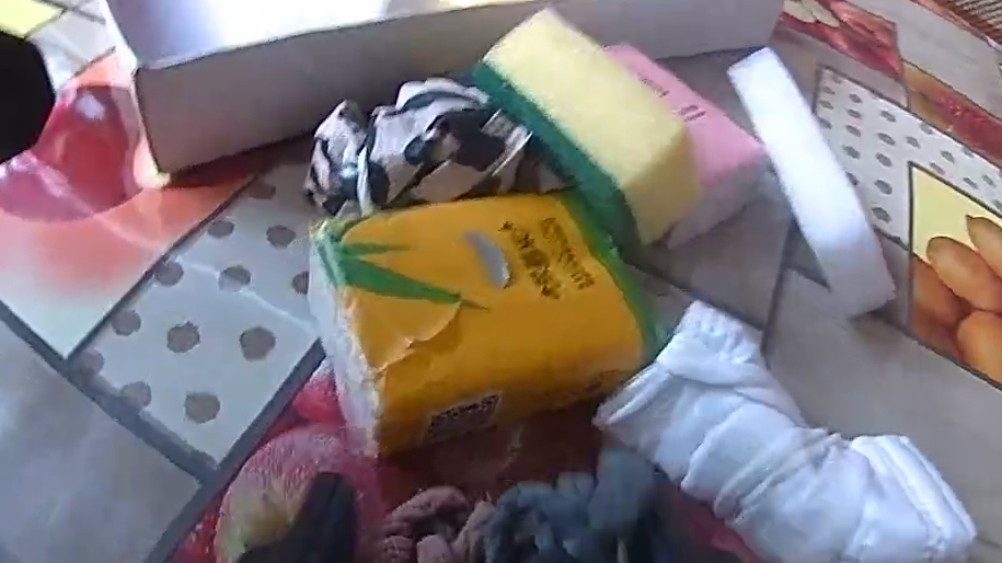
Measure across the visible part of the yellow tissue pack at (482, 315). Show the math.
True size ≈ 5.3 cm
Endpoints: (453, 202), (510, 420)
Apparent size = √((510 - 453)² + (420 - 202)²) = 225 px
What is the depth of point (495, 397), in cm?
14.2
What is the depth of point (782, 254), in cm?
21.9
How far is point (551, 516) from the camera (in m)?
0.10
